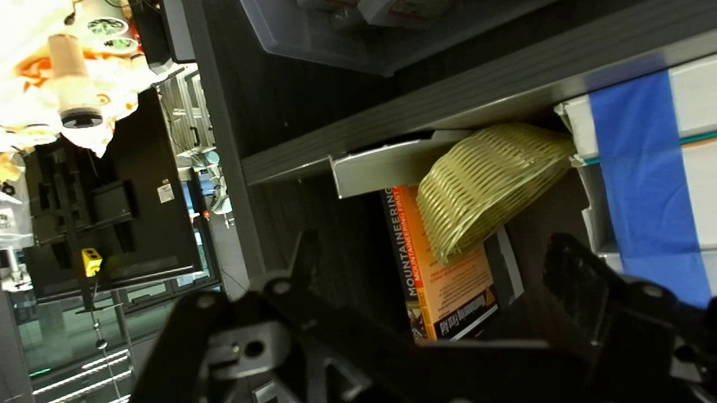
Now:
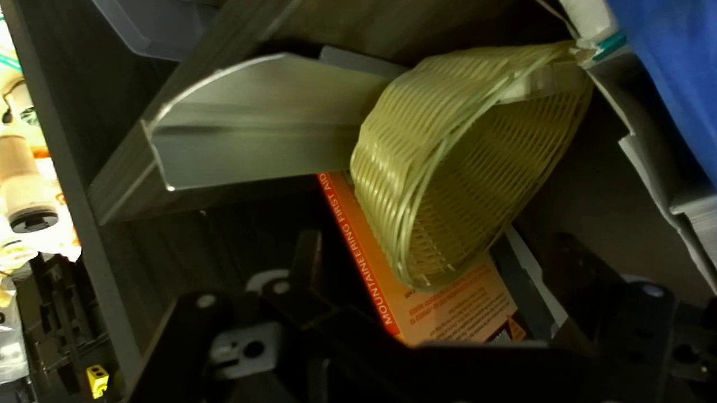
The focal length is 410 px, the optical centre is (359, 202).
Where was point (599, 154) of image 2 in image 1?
[576, 187]
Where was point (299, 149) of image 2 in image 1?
[393, 169]
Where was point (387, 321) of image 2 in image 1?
[417, 278]
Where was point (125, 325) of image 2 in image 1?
[259, 252]
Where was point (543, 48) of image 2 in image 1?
[554, 154]
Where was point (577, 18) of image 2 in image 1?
[578, 141]
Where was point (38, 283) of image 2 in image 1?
[41, 163]
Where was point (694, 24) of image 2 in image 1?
[633, 170]
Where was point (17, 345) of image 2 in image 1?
[23, 217]
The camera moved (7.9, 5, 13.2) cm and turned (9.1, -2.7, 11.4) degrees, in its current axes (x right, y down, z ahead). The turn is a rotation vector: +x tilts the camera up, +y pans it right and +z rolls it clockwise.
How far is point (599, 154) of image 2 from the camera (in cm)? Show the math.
Same point in image 1: (576, 187)
Lens distortion: small
Corrected for the turn = (576, 187) rotated by (-9.1, 2.7, -11.4) degrees = (600, 207)
Parallax in y = 207 − 154 = 53 px
Pixels from centre = 207 − 202 = 5 px
Depth = (focal length × move down − pixels from centre × move ahead) ÷ parallax = (410 × 5 − 5 × 13.2) ÷ 53 = (2050 − 66) ÷ 53 = 1984 ÷ 53 = 37.4 cm
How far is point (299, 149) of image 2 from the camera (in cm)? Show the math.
Same point in image 1: (393, 169)
Lens distortion: small
Corrected for the turn = (393, 169) rotated by (-9.1, 2.7, -11.4) degrees = (412, 226)
Parallax in x = 412 − 299 = 113 px
Pixels from centre = 412 − 359 = 53 px
Depth = (focal length × move right − pixels from centre × move ahead) ÷ parallax = (410 × 7.9 − 53 × 13.2) ÷ 113 = (3239 − 699.6) ÷ 113 = 2539.4 ÷ 113 = 22.5 cm
